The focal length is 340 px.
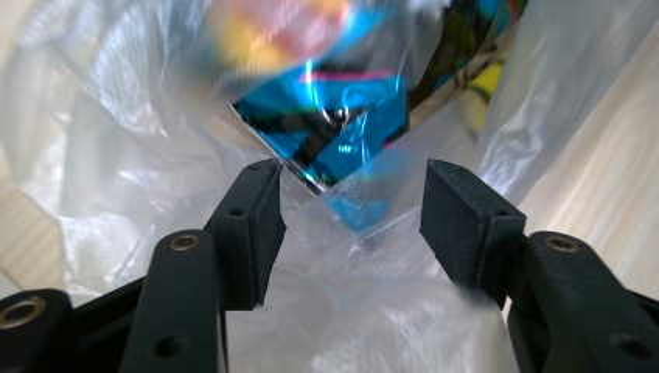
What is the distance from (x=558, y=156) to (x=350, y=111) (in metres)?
0.141

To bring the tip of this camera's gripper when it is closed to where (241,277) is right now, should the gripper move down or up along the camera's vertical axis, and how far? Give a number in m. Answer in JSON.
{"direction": "down", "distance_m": 0.020}

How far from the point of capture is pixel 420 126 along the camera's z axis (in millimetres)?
192

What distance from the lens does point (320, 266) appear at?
0.598 ft

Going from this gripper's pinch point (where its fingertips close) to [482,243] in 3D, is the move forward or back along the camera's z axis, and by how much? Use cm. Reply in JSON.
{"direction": "back", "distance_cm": 3.5}

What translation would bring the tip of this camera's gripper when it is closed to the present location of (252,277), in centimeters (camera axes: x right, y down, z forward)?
(-2.8, 2.0, -3.1)

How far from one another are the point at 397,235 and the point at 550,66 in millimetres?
157

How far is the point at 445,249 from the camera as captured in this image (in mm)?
93

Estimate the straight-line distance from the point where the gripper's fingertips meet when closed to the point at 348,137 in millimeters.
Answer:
47

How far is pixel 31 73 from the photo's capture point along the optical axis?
0.688ft

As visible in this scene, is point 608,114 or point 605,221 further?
point 608,114

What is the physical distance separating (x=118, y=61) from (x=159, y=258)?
0.657ft

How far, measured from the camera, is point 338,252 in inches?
7.23

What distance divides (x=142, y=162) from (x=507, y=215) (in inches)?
7.49

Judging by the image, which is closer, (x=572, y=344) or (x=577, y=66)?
(x=572, y=344)

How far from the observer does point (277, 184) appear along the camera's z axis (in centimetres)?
10.0

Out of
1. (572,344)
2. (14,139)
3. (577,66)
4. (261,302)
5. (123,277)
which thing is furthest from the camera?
(577,66)

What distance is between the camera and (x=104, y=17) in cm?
22.1

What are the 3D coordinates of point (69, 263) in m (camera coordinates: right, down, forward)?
(-0.135, 0.040, 0.173)

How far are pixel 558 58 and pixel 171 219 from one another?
0.264 meters

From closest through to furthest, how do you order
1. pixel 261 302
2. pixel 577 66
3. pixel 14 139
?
pixel 261 302 → pixel 14 139 → pixel 577 66

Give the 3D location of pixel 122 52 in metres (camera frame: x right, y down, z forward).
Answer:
(-0.133, -0.086, 0.214)

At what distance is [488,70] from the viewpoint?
20.4cm

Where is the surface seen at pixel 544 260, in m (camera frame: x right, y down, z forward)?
(0.042, 0.014, 0.065)

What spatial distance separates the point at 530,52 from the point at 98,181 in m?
0.276

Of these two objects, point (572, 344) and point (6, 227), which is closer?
point (572, 344)

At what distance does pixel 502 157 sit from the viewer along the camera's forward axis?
200 mm
